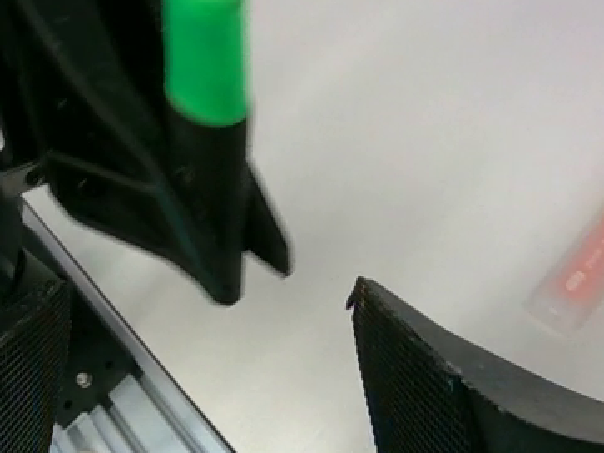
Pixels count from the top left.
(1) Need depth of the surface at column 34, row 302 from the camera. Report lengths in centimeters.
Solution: ~12.6 cm
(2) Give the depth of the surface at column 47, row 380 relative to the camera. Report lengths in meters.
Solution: ~0.126 m
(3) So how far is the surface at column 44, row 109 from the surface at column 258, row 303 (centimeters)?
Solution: ~28.5 cm
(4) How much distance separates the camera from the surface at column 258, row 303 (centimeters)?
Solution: ~45.6 cm
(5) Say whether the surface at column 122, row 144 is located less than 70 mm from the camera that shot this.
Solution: no
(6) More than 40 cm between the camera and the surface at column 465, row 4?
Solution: yes
